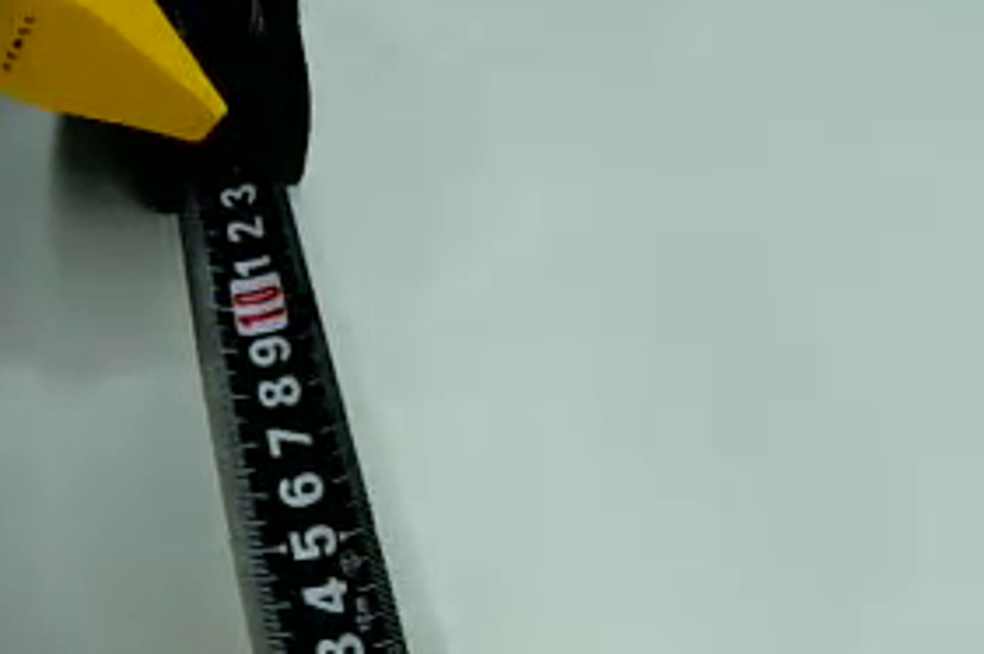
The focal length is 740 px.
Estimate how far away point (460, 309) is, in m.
0.160
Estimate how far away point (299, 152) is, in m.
0.156
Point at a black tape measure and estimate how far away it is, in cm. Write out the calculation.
Position in the image: (309, 554)
Endpoints: (232, 526), (364, 491)
Apparent size = sqrt((364 - 232)^2 + (526 - 491)^2) = 137 px
Physical size ≈ 2.3 cm
Distance = focal length * physical size / apparent size = 740 * 2.3 / 137 = 12.4 cm
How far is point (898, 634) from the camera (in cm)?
13.3
